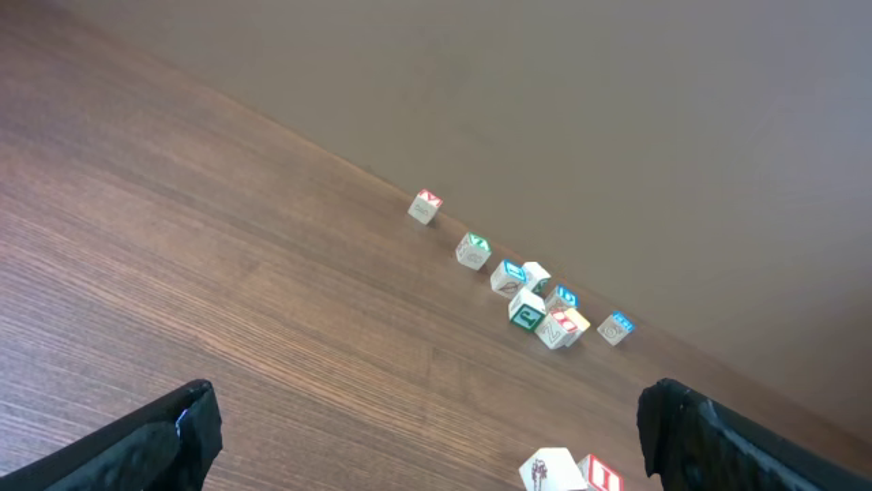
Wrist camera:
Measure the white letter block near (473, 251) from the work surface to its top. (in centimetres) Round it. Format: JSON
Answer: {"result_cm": 3}
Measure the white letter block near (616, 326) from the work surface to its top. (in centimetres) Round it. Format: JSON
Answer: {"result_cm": 3}
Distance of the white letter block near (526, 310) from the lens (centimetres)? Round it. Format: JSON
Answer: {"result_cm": 49}
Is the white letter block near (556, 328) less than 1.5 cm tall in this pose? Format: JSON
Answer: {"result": false}
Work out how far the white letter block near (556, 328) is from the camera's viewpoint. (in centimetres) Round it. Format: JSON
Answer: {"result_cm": 49}
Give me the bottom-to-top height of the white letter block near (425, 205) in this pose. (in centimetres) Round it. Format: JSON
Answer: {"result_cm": 3}
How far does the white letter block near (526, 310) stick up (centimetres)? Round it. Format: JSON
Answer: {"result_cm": 3}
